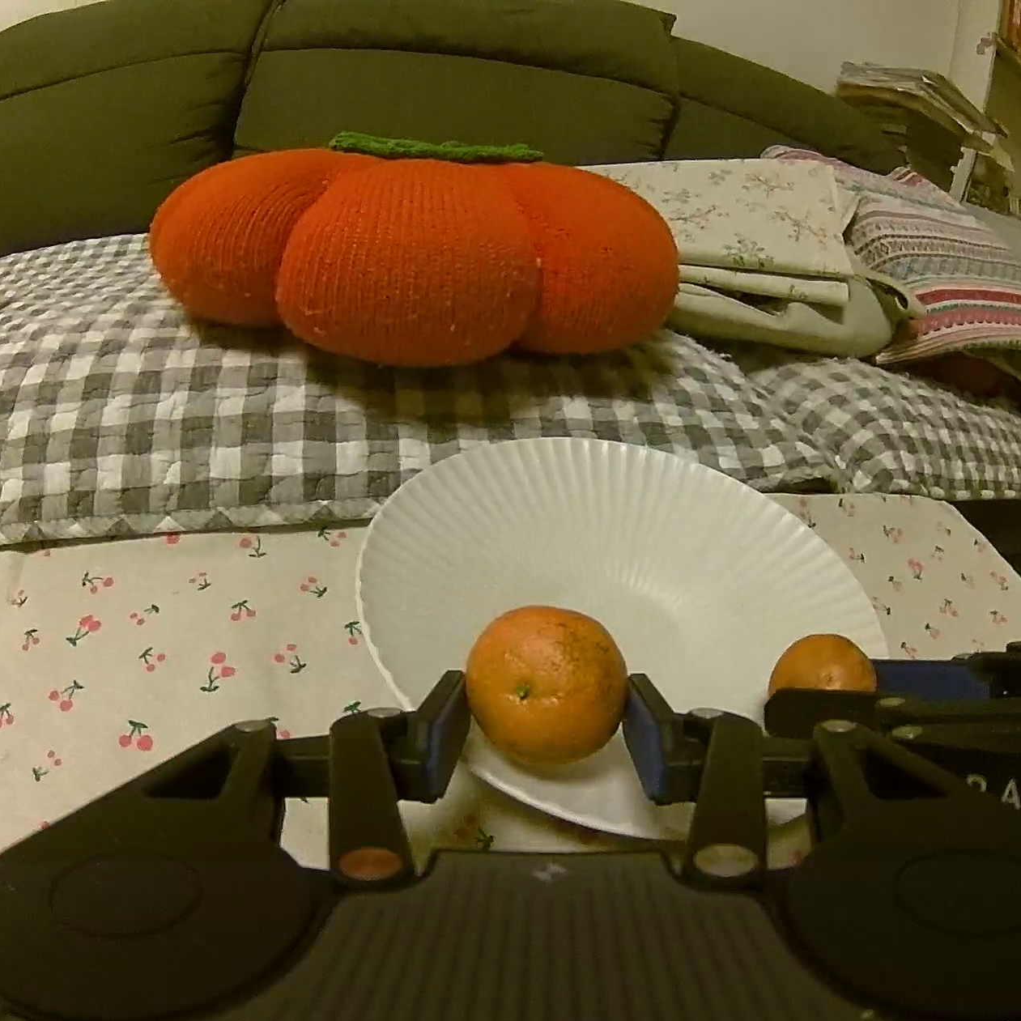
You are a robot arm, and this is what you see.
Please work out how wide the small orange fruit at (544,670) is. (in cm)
3.8 cm.
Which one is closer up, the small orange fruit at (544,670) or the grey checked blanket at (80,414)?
The small orange fruit.
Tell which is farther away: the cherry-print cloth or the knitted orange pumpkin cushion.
The knitted orange pumpkin cushion.
